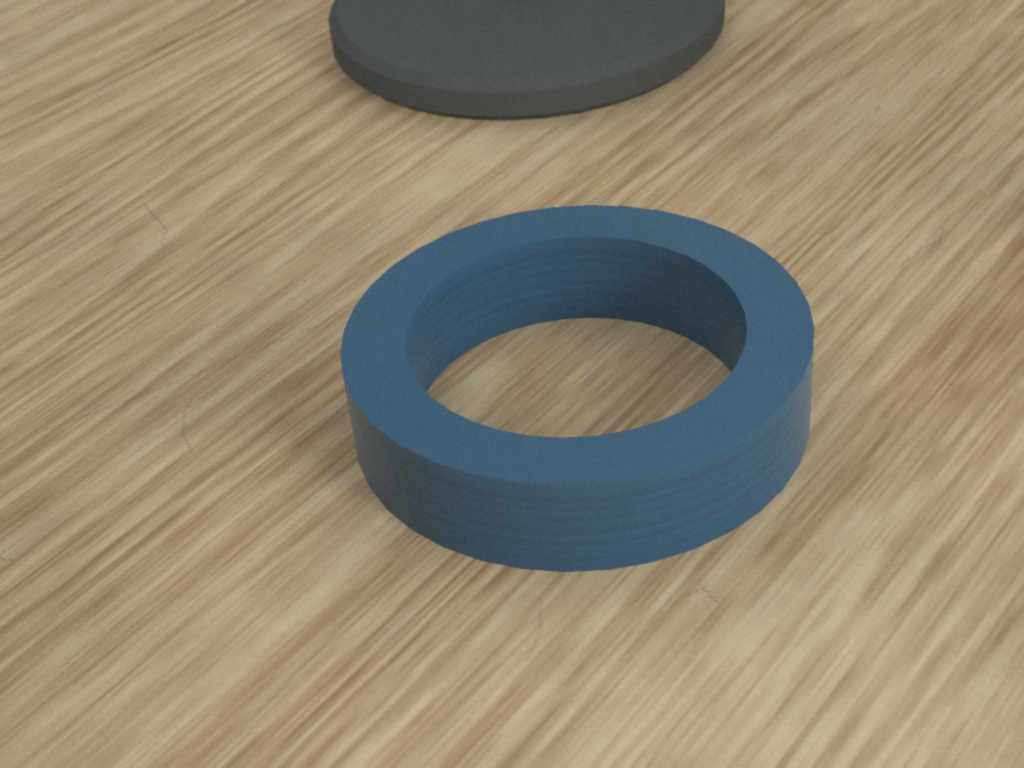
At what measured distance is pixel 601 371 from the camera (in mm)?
387

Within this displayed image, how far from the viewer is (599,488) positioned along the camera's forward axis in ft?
1.05

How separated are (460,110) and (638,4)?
7.3cm

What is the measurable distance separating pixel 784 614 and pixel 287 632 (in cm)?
9.9

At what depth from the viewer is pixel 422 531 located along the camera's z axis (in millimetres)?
345

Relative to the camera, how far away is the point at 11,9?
1.920ft

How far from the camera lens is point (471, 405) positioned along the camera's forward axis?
1.248ft

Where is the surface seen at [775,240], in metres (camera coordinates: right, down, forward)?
(0.069, -0.038, 0.426)

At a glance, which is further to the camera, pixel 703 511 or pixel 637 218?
pixel 637 218

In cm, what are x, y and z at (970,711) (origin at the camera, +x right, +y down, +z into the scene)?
(8.4, 6.0, 29.7)

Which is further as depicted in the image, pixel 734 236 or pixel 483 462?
pixel 734 236

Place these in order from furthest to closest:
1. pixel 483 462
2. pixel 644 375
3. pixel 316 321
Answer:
pixel 316 321
pixel 644 375
pixel 483 462

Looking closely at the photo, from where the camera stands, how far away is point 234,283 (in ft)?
1.41

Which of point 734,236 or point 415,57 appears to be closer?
point 734,236

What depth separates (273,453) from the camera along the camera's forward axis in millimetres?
372

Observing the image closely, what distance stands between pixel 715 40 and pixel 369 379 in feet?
0.71

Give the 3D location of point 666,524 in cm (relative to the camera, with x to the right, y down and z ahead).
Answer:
(3.1, 2.9, 32.9)

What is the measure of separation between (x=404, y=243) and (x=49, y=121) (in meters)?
0.15

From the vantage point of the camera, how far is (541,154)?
472 mm

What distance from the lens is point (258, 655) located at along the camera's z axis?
322 millimetres

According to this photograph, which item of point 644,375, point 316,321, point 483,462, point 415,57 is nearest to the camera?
point 483,462

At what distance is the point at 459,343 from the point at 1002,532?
0.443 feet

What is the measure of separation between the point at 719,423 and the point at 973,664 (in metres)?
0.07
